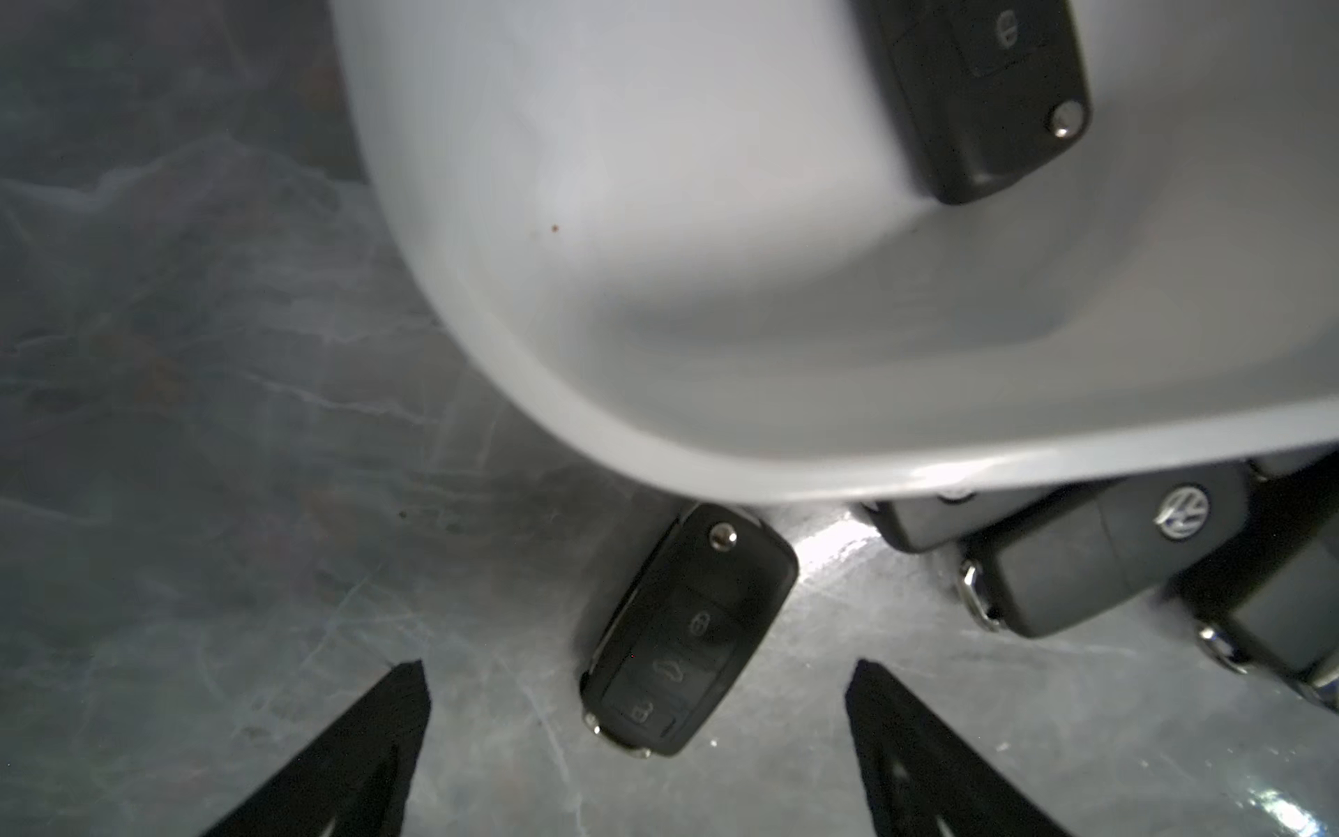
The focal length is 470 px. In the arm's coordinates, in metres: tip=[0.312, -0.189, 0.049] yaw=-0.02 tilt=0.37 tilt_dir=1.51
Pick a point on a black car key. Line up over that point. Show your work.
Black car key: at (690, 623)
Where the gripper would land: (646, 627)
Gap right in the image ≈ 0.011 m
Gap up in the image ≈ 0.001 m
Image right, in the arm's axes = (cos(yaw), sin(yaw)) = (cos(-0.02), sin(-0.02)) = (1.000, -0.020)
Image up, in the arm's axes = (-sin(yaw), cos(yaw)) = (0.020, 1.000)
Move = gap right · image right + gap up · image up = 0.011 · (1.000, -0.020) + 0.001 · (0.020, 1.000) = (0.011, 0.001) m
Target = tip + move = (0.312, -0.189) + (0.011, 0.001) = (0.323, -0.188) m
Distance to move = √(0.011² + 0.001²) = 0.011 m
Lined up to begin with (within 0.02 m)? 0.011 < 0.02, so yes
